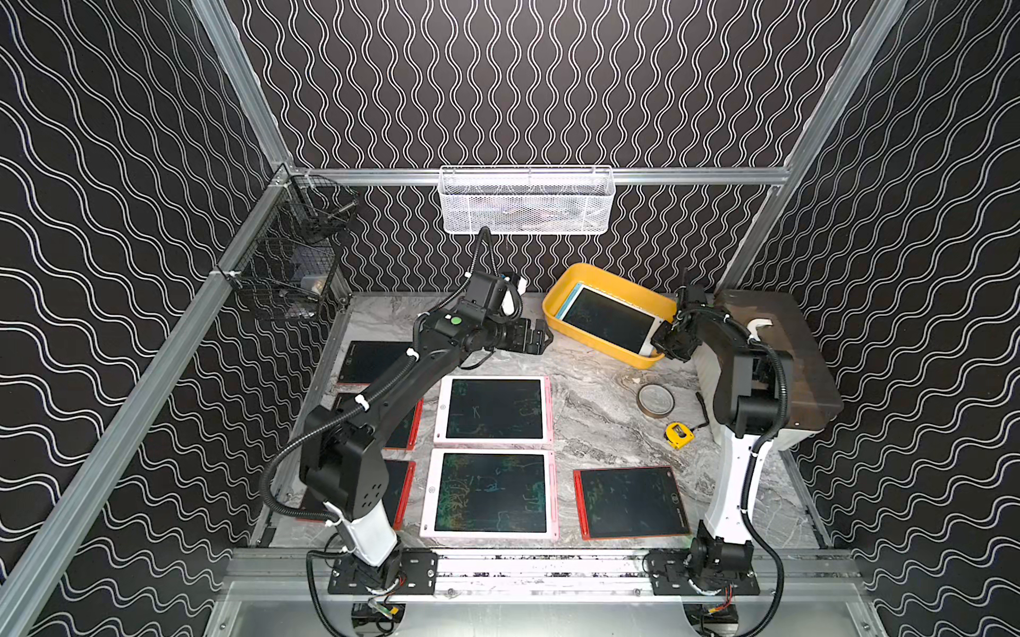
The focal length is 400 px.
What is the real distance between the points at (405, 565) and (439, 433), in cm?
27.2
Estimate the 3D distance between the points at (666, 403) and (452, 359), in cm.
65.1
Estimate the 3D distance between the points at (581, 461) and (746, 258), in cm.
74.2
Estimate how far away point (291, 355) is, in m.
0.98
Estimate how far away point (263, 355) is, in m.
0.87
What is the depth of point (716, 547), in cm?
65.0
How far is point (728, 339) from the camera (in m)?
0.68
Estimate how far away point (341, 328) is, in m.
1.16
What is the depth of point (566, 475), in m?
0.88
